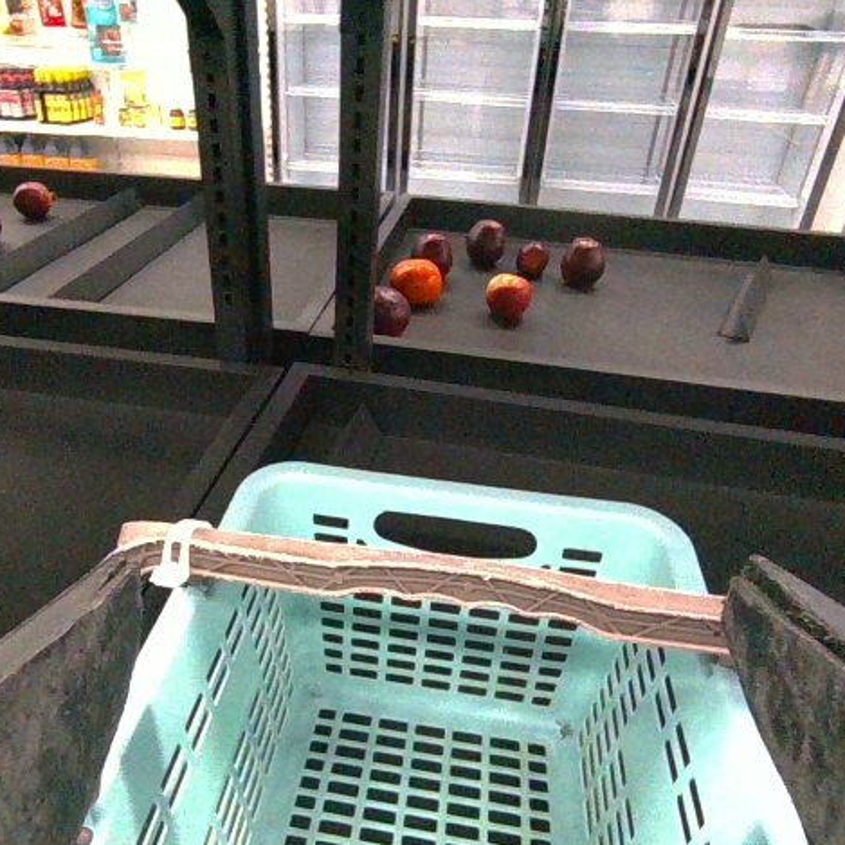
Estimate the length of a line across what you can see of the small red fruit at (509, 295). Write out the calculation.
True span ≈ 7.8 cm
Opposite edges: (509, 274), (509, 321)
Span in the image = 321 - 274 = 47 px
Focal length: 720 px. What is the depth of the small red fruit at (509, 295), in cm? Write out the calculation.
Distance = focal length · true span / span in the image = 720 · 7.8 / 47 = 119.5 cm
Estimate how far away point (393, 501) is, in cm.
48.6
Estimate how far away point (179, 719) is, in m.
0.361
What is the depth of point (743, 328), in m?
1.162
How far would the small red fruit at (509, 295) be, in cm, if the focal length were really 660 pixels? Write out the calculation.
Distance = focal length · true span / span in the image = 660 · 7.8 / 47 = 109.5 cm
